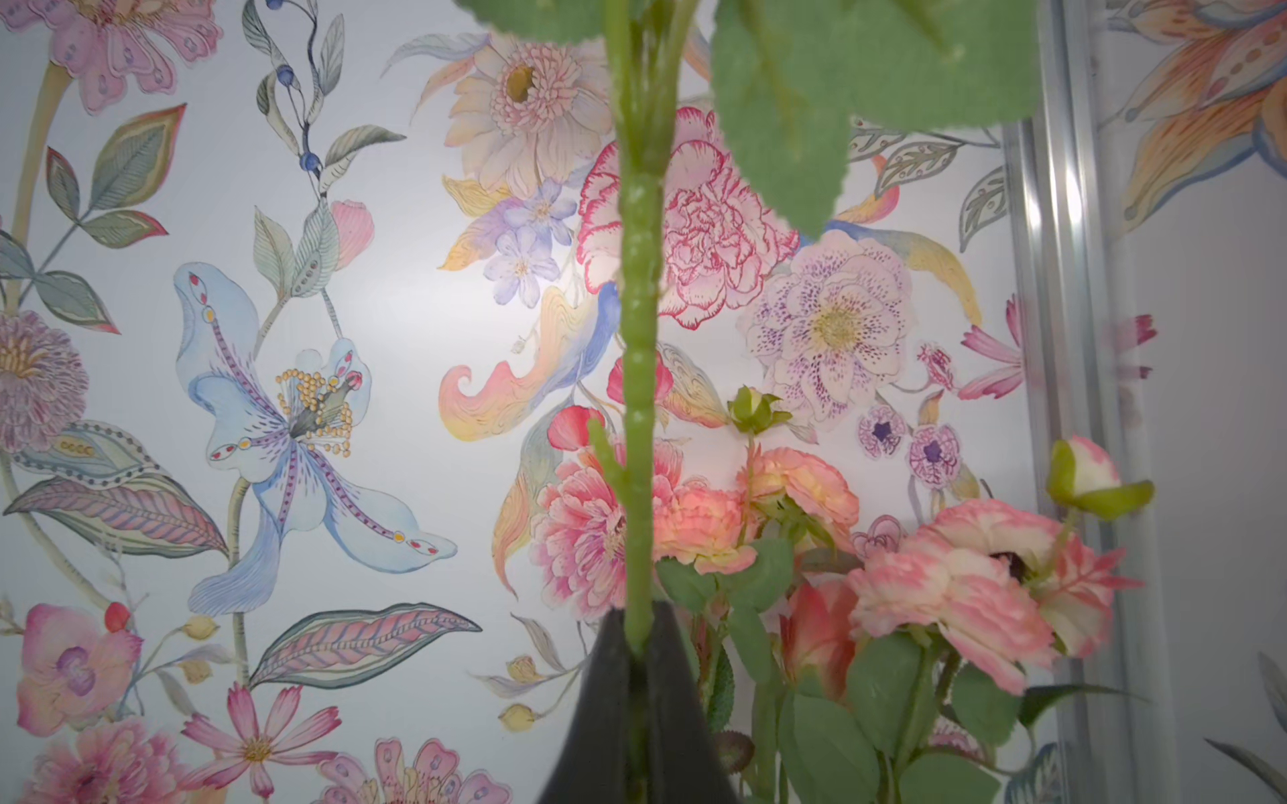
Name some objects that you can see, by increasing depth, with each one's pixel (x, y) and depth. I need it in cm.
- pink artificial flower: [973, 598], 18.0 cm
- pink artificial flower: [1075, 599], 20.5 cm
- pink artificial flower: [816, 636], 24.0 cm
- pink artificial flower: [701, 527], 25.4 cm
- pink artificial flower: [818, 488], 26.5 cm
- pink artificial flower: [253, 746], 31.7 cm
- pink artificial flower: [579, 531], 32.2 cm
- pink artificial flower: [354, 222], 32.2 cm
- pink artificial flower: [721, 242], 32.5 cm
- pink artificial flower: [885, 533], 32.7 cm
- pink artificial flower: [881, 430], 32.7 cm
- pink artificial flower: [934, 458], 32.7 cm
- pink artificial flower: [938, 363], 32.7 cm
- pink artificial flower: [999, 382], 32.8 cm

